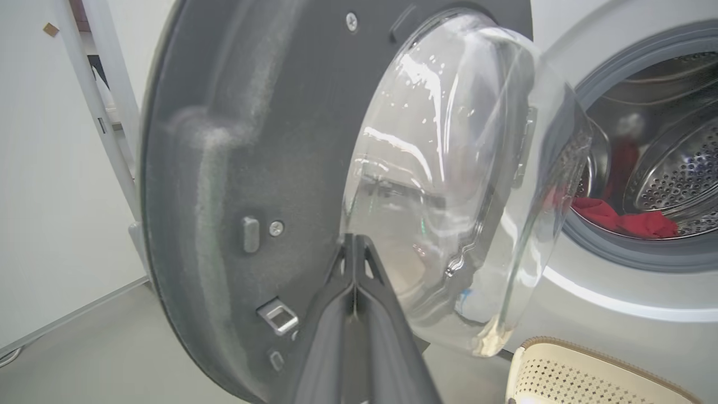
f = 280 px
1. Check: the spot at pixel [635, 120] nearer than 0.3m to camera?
no
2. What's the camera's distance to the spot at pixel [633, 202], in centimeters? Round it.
62cm
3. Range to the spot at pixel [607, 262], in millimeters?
410mm
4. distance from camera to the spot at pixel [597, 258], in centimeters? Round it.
42cm
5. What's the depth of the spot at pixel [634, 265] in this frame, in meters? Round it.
0.39m
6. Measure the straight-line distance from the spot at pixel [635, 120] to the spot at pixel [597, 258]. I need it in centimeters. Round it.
40cm
